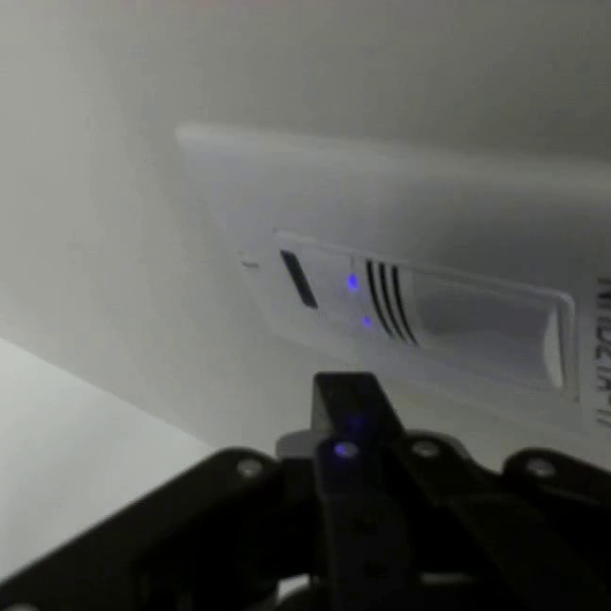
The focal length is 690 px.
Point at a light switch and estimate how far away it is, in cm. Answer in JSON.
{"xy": [487, 325], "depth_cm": 13.7}
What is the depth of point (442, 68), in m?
0.108
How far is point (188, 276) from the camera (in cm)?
21.8
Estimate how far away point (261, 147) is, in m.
0.145
